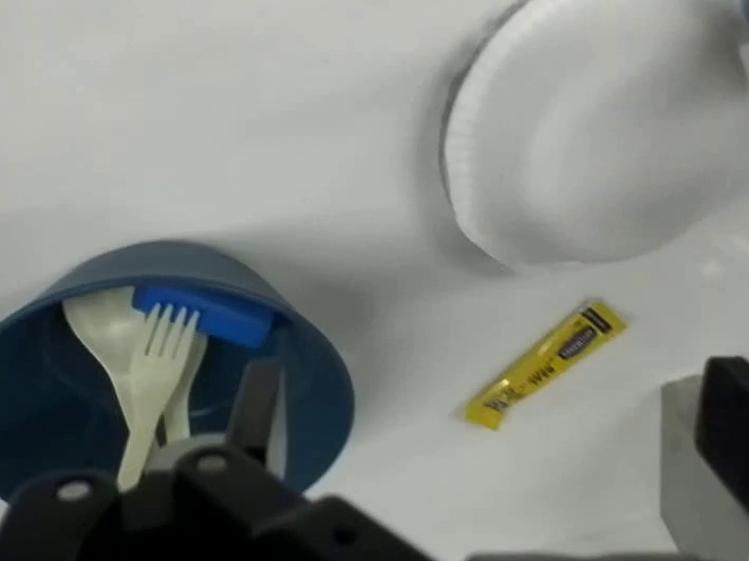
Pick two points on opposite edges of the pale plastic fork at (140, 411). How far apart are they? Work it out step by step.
Physical size ~ 8.4 cm
Opposite edges: (120, 466), (178, 310)
Size in the image = sqrt((178 - 120)**2 + (466 - 310)**2) = 166 px
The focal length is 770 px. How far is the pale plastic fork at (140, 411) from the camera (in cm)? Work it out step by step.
Depth = focal length * physical size / size in the image = 770 * 8.4 / 166 = 39.0 cm
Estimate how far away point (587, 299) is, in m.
0.451
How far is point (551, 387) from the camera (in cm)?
50.9
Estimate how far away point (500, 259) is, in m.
0.396
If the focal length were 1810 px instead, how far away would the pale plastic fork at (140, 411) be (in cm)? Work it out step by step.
Depth = focal length * physical size / size in the image = 1810 * 8.4 / 166 = 91.6 cm
